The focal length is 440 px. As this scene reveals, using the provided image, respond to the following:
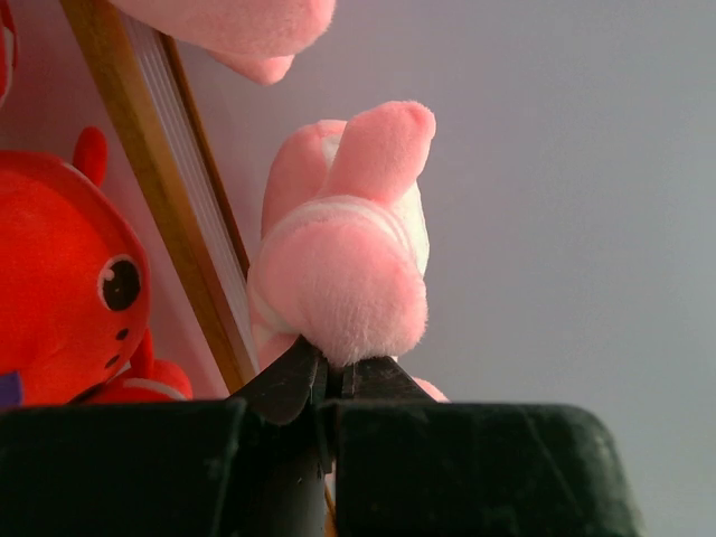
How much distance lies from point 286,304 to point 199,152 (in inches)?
5.83

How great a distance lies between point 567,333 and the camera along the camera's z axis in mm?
408

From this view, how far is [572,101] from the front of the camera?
1.002 ft

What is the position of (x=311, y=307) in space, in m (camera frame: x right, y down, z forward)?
(-0.012, 0.008, 0.109)

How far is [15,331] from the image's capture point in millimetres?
134

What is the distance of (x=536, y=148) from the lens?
32.3cm

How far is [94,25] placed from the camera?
5.09 inches

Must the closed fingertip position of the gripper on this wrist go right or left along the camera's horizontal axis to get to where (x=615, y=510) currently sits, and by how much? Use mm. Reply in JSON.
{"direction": "right", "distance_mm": 23}

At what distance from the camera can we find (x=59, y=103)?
23.0 centimetres

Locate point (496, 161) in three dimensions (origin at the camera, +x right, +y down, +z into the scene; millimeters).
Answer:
(101, -85, 327)

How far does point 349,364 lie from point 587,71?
299 millimetres

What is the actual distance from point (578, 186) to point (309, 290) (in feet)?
0.992

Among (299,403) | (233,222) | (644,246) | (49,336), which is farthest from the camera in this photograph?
(644,246)

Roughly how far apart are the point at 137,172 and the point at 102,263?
0.120 feet

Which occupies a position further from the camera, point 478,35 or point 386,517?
point 478,35

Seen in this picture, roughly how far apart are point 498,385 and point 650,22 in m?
0.314

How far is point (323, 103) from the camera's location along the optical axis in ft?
0.910

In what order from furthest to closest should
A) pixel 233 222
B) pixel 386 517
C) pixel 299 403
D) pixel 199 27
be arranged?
pixel 233 222 > pixel 199 27 > pixel 299 403 > pixel 386 517

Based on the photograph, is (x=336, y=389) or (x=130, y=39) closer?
(x=336, y=389)

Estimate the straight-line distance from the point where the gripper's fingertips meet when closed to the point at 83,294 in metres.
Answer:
0.092

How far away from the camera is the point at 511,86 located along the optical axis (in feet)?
0.974

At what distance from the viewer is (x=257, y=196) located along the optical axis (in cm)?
29.6

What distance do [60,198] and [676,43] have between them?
37.3 centimetres

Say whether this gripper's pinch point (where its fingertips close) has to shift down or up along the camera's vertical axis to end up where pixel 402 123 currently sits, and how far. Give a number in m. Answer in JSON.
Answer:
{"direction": "up", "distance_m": 0.064}

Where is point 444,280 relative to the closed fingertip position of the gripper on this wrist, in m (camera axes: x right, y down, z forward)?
(0.076, -0.012, 0.221)

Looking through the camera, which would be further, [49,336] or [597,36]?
[597,36]

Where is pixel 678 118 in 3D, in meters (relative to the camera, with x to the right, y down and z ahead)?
(0.231, -0.114, 0.315)
